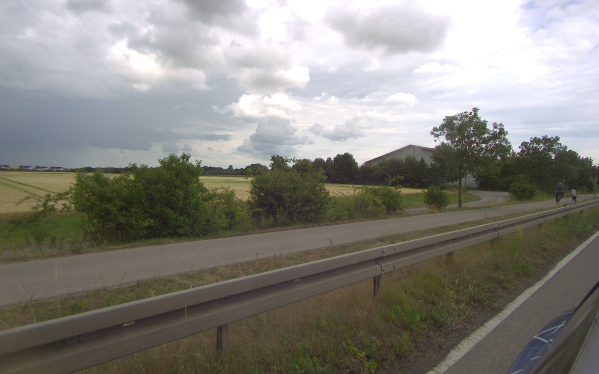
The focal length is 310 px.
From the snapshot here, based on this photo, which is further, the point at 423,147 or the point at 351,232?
the point at 423,147

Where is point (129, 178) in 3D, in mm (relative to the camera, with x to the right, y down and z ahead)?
(-5071, -145, 9425)

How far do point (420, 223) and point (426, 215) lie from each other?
328 cm

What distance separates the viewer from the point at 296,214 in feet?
36.8

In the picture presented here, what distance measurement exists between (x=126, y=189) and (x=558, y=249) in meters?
10.3

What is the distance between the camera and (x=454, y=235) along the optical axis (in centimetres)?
914

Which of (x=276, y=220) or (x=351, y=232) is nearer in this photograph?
(x=351, y=232)

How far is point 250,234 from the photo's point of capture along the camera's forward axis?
29.0 ft

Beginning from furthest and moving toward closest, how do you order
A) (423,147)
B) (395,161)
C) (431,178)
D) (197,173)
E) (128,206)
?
(423,147), (395,161), (431,178), (197,173), (128,206)

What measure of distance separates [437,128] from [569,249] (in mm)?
16511

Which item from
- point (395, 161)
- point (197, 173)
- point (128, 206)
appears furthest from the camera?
point (395, 161)

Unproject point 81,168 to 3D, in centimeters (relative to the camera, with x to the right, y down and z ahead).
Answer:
(-569, -38, 823)

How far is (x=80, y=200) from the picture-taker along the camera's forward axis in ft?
25.4

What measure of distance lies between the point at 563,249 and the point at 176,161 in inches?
406

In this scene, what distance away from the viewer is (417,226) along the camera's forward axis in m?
10.8

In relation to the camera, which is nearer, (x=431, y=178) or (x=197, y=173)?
(x=197, y=173)

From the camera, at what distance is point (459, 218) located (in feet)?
45.4

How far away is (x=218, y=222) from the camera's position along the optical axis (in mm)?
9570

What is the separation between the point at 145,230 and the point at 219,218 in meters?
2.28

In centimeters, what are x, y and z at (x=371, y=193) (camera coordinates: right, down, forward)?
(368, 45, 1492)

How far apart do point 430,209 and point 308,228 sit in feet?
32.2

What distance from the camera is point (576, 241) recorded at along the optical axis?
7698mm

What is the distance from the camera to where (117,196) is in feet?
27.2
